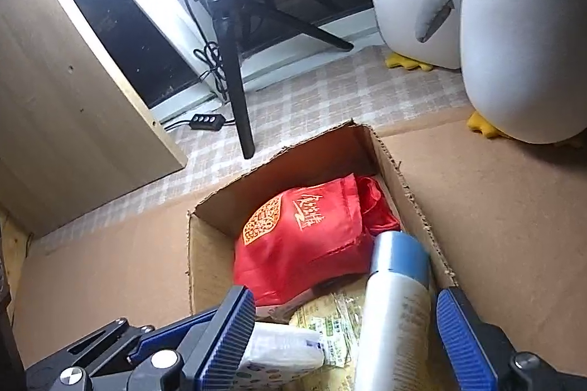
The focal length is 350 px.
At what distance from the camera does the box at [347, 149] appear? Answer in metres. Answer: 0.274 m.
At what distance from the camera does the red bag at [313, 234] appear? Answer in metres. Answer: 0.214 m.
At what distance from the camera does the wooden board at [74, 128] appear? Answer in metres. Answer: 0.370 m.
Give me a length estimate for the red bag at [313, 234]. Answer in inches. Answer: 4.6 in.
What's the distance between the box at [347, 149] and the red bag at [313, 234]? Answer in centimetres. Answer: 9.0 cm.
